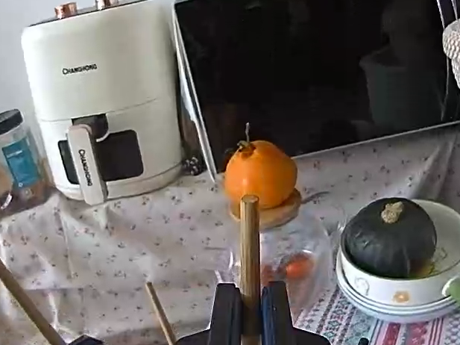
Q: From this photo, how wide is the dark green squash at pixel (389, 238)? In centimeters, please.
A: 10.3
